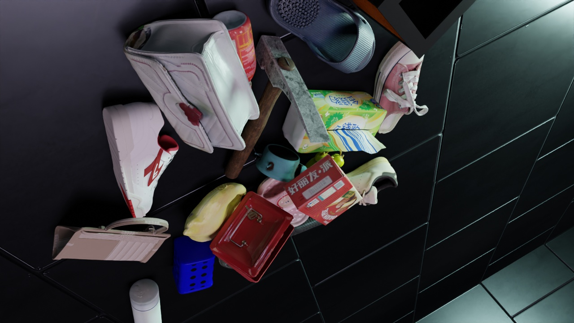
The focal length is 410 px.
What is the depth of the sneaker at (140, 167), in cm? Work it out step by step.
Edge pixels: (120, 104), (143, 217)
Actual size across the view ~ 19.6 cm
Size in the image = sqrt((143 - 120)**2 + (217 - 104)**2) = 115 px
Distance from the camera = focal length * actual size / size in the image = 410 * 19.6 / 115 = 69.9 cm
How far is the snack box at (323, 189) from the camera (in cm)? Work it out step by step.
Edge pixels: (298, 210), (346, 175)
Actual size across the view ~ 12.8 cm
Size in the image = sqrt((346 - 298)**2 + (210 - 175)**2) = 59 px
Distance from the camera = focal length * actual size / size in the image = 410 * 12.8 / 59 = 88.9 cm
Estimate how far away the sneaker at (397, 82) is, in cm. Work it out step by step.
Edge pixels: (399, 42), (380, 133)
Actual size across the view ~ 19.7 cm
Size in the image = sqrt((399 - 380)**2 + (133 - 42)**2) = 93 px
Distance from the camera = focal length * actual size / size in the image = 410 * 19.7 / 93 = 86.8 cm
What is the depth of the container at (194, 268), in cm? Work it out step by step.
Edge pixels: (185, 236), (185, 294)
Actual size across the view ~ 13.4 cm
Size in the image = 294 - 236 = 58 px
Distance from the camera = focal length * actual size / size in the image = 410 * 13.4 / 58 = 94.7 cm
